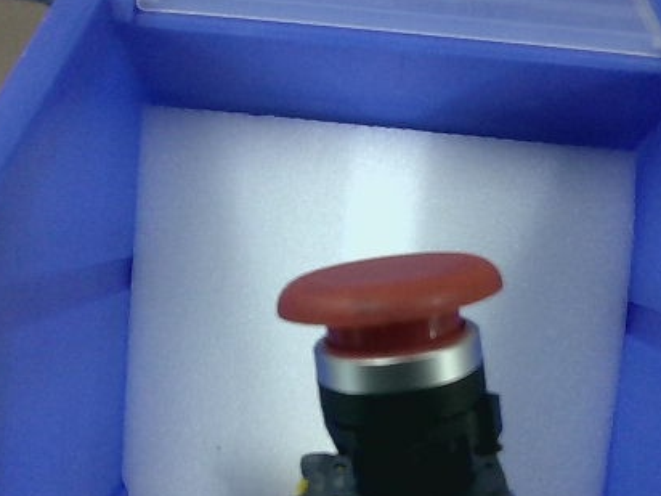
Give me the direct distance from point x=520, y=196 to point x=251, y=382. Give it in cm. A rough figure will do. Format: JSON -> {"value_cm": 12}
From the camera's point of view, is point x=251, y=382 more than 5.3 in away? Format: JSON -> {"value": true}
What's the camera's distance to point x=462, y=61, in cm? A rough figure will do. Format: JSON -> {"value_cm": 22}
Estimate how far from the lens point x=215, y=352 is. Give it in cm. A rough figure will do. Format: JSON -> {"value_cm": 27}
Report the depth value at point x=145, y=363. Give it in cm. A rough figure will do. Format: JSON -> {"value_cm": 27}
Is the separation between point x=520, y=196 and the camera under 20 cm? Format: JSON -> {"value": false}
